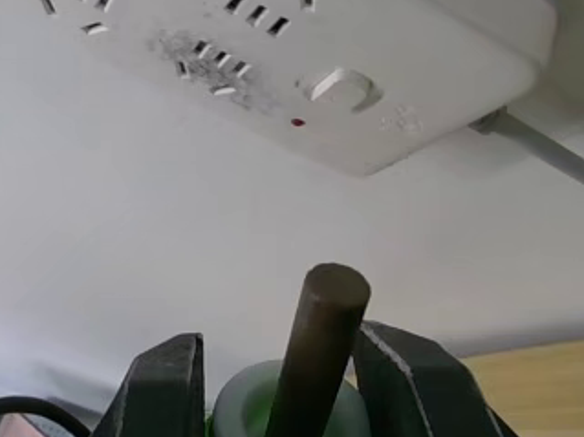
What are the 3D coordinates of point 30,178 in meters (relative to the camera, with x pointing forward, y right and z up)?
(0.361, -0.135, 0.020)

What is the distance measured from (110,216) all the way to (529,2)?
0.894 ft

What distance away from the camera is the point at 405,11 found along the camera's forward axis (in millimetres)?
163

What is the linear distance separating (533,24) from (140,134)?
0.17m

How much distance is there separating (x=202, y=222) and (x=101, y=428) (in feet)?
0.98

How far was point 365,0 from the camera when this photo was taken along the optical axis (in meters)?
0.16

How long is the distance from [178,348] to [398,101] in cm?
12.1

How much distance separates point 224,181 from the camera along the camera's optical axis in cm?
32.0

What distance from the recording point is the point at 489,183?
0.28 m

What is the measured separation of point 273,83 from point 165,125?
0.10 meters

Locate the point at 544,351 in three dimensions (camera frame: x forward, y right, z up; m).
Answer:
(0.400, 0.137, -0.074)

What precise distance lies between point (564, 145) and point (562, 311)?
0.514 feet

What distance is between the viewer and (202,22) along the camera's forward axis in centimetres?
17.5

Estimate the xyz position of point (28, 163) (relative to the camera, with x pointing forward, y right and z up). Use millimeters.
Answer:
(344, -130, 27)

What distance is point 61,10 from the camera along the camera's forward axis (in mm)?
180

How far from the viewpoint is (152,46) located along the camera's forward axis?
7.41 inches

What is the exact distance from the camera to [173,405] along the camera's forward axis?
7.5 cm

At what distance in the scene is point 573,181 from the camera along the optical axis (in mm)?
265
